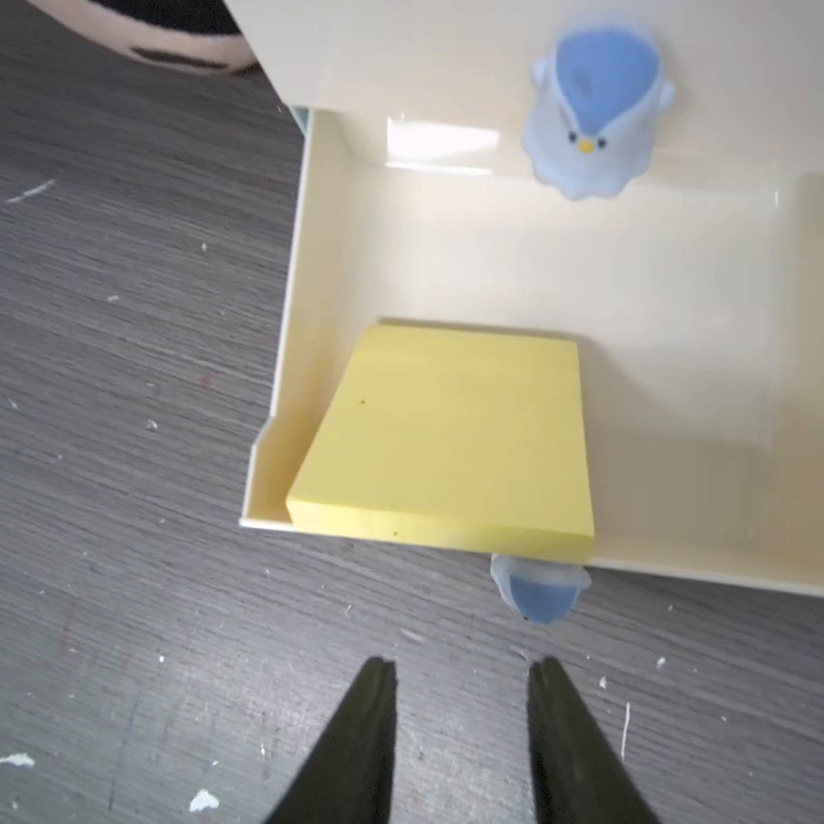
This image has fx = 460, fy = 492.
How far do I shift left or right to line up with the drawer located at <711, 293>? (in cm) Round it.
Right 9 centimeters
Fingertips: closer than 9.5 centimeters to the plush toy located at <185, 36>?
No
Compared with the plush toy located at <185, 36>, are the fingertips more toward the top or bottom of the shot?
Bottom
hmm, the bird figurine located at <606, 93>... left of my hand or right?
Right
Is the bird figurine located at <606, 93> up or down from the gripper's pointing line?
Up
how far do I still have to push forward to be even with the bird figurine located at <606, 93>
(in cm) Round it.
4 centimeters
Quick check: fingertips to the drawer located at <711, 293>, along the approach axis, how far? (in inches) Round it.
4 inches
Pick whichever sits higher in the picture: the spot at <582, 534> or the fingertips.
The spot at <582, 534>
